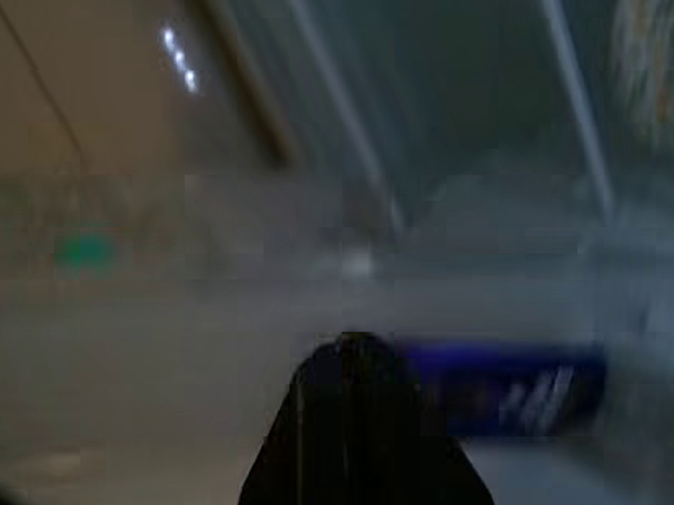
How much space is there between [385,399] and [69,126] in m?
0.85

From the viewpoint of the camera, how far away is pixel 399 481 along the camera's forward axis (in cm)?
7.3

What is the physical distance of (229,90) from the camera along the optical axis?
91.1 cm

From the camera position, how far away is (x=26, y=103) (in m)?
0.82

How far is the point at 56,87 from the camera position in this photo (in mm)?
825

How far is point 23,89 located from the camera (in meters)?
0.81

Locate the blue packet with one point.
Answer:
(512, 393)

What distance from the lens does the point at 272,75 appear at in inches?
31.71

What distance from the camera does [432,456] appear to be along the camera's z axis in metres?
0.08

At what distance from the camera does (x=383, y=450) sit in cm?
7.6

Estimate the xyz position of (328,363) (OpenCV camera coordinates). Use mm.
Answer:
(-1, 14, 88)

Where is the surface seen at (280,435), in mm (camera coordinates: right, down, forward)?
(-7, 21, 77)
